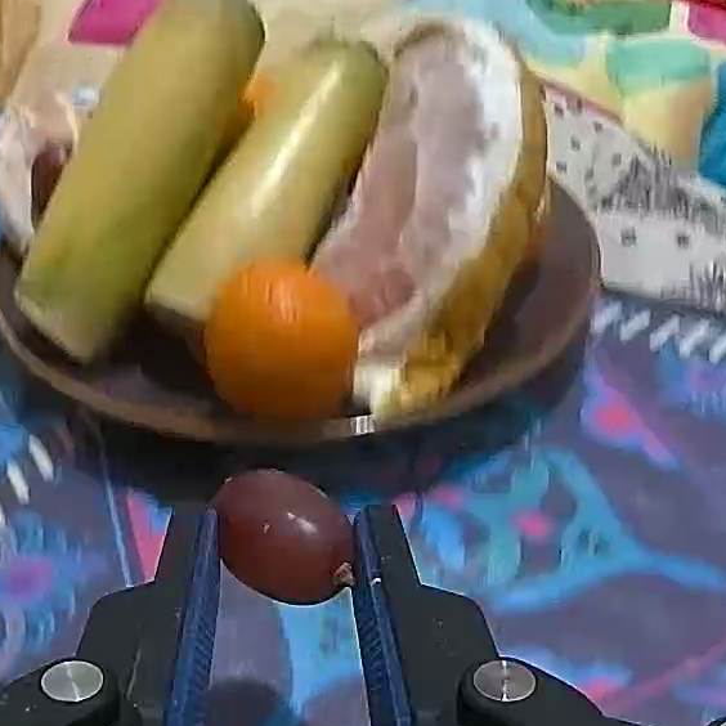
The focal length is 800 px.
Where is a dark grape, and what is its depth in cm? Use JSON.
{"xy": [282, 550], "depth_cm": 11.4}
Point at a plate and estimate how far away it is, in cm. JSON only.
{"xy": [539, 326], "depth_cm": 21.0}
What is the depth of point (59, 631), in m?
0.164
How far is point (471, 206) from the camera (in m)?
0.183
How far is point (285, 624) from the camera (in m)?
0.165
